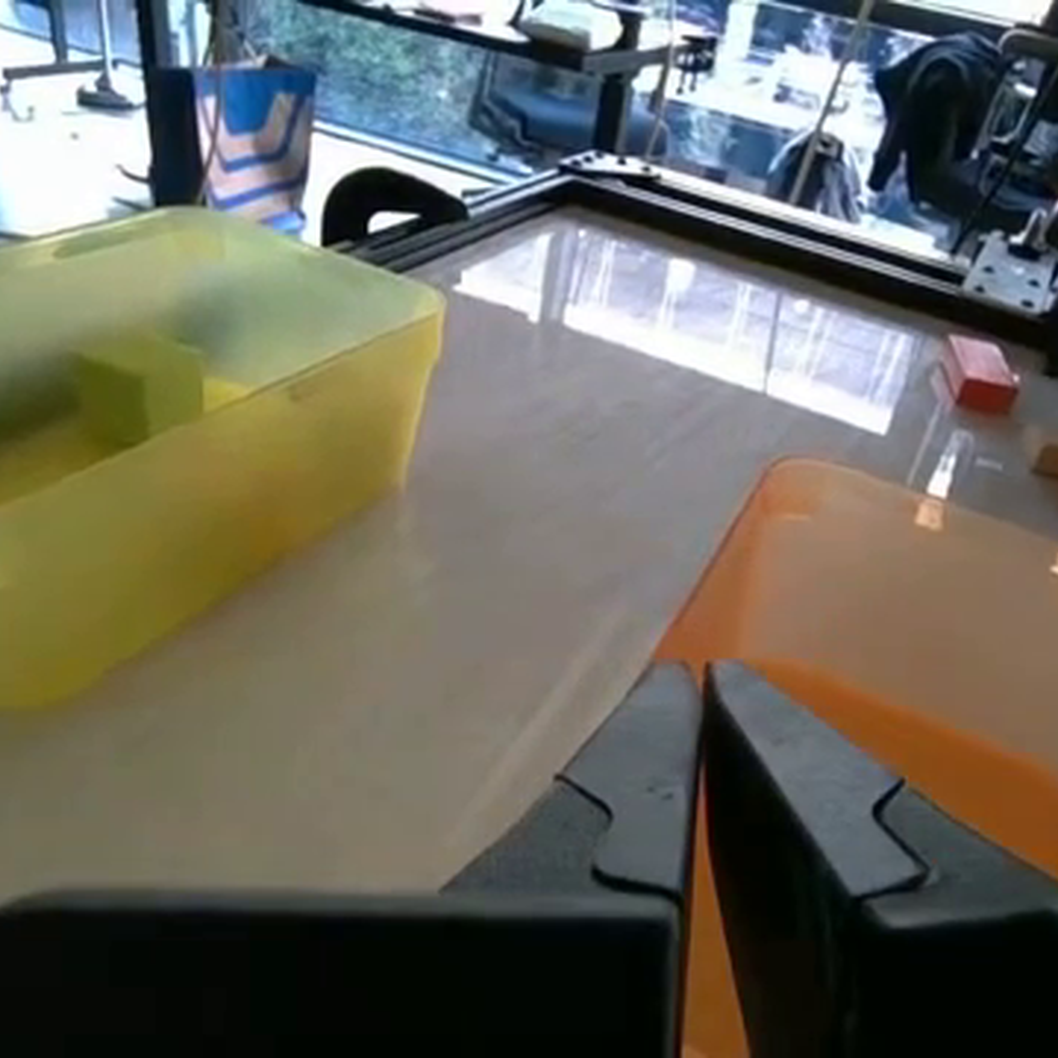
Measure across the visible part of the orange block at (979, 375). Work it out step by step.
Actual size ≈ 3.7 cm
Edge pixels: (946, 367), (1017, 385)
Size in pixels = √((1017 - 946)² + (385 - 367)²) = 73 px
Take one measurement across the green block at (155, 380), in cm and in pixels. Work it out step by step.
Actual size ≈ 4.4 cm
Edge pixels: (79, 409), (200, 363)
Size in pixels = √((200 - 79)² + (409 - 363)²) = 129 px
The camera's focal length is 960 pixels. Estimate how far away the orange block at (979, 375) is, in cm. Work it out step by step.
Depth = focal length × actual size / size in pixels = 960 × 3.7 / 73 = 48.7 cm
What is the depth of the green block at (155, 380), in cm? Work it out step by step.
Depth = focal length × actual size / size in pixels = 960 × 4.4 / 129 = 32.7 cm
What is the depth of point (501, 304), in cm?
50.5
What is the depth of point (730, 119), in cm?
284.3
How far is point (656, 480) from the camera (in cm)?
38.5
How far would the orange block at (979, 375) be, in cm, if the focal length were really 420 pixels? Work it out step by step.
Depth = focal length × actual size / size in pixels = 420 × 3.7 / 73 = 21.3 cm
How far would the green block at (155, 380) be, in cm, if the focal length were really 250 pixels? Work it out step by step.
Depth = focal length × actual size / size in pixels = 250 × 4.4 / 129 = 8.5 cm
